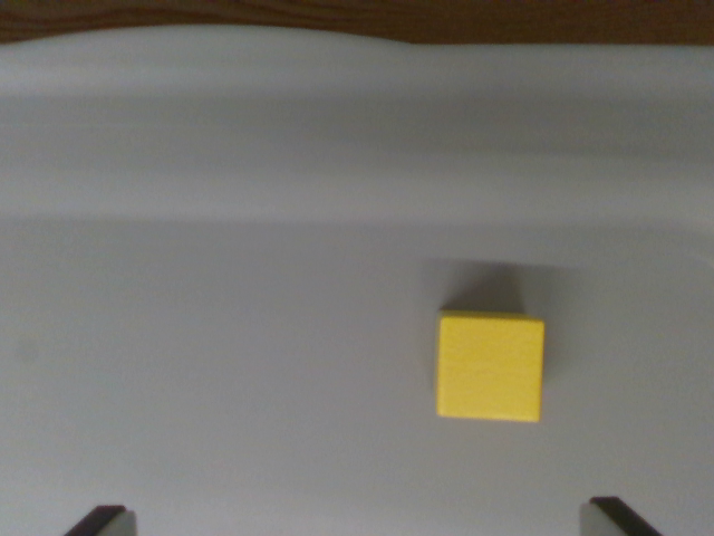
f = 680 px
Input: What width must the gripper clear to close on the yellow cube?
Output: roughly 4.4 centimetres
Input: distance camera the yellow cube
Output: roughly 29.6 centimetres
